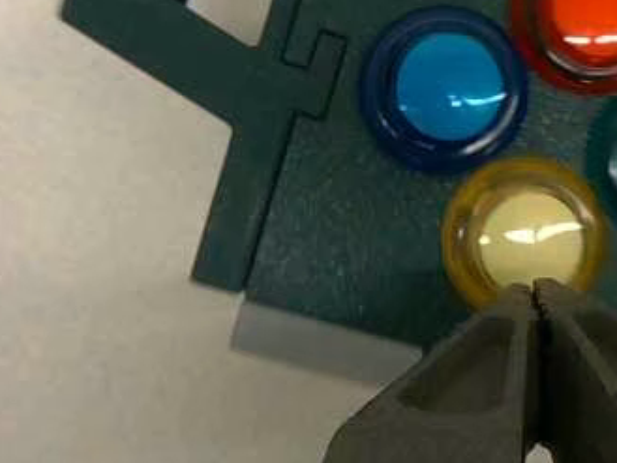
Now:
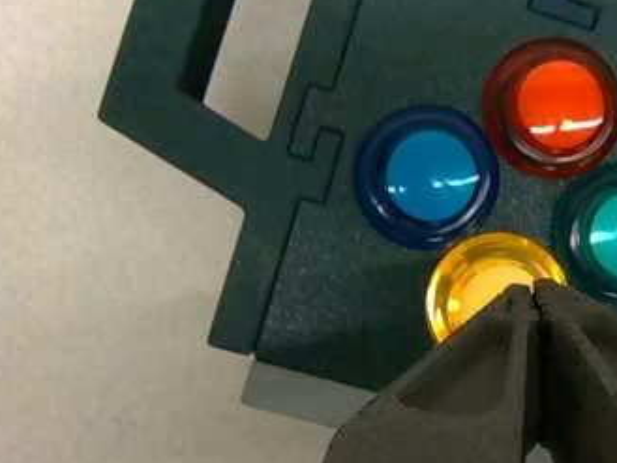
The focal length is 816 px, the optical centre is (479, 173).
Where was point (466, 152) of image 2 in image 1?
[490, 61]
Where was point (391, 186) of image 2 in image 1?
[402, 101]
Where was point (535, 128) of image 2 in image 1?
[570, 35]
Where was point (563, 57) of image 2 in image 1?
out of view
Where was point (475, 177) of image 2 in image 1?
[500, 92]
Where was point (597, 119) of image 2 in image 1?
out of view
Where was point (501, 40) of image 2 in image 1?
out of view
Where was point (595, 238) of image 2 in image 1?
out of view
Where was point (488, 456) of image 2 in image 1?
on the gripper
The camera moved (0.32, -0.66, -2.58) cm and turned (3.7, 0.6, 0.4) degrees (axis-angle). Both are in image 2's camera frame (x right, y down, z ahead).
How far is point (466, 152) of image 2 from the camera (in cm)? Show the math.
Match in image 1: (490, 61)
Lens distortion: small
Without the rotation = (490, 61) rotated by (-3.7, -0.6, -0.4) degrees = (481, 114)
Disparity in y = 114 − 152 = -38 px
Pixels from centre = 114 − 173 = -59 px
Depth = (focal length × move down − pixels from centre × move ahead) / disparity = (816 × (-0.66) − (-59) × (-2.58)) / (-38) = (-538.56 − 152.22) / (-38) = -690.78 / (-38) = 18.2 cm
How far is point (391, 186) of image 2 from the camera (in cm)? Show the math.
Match in image 1: (402, 101)
Lens distortion: small
Without the rotation = (402, 101) rotated by (-3.7, -0.6, -0.4) degrees = (393, 154)
Disparity in y = 154 − 186 = -32 px
Pixels from centre = 154 − 173 = -19 px
Depth = (focal length × move down − pixels from centre × move ahead) / disparity = (816 × (-0.66) − (-19) × (-2.58)) / (-32) = (-538.56 − 49.02) / (-32) = -587.58 / (-32) = 18.4 cm
